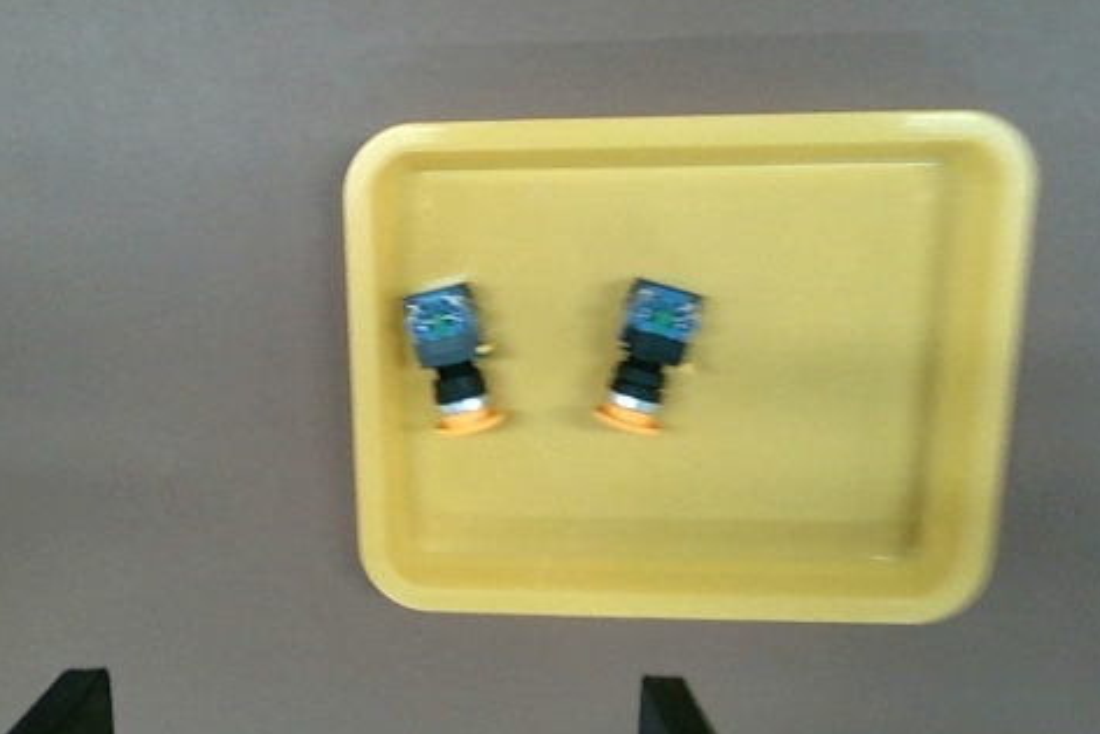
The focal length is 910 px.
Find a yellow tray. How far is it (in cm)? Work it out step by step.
Location: (816, 483)
Edges: (353, 367), (1012, 367)
Size in the image = 1012 - 353 = 659 px
Real size ~ 33.5 cm
Depth = focal length * real size / size in the image = 910 * 33.5 / 659 = 46.3 cm
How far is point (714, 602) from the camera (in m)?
0.488
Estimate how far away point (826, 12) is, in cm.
44.4
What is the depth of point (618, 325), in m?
0.490
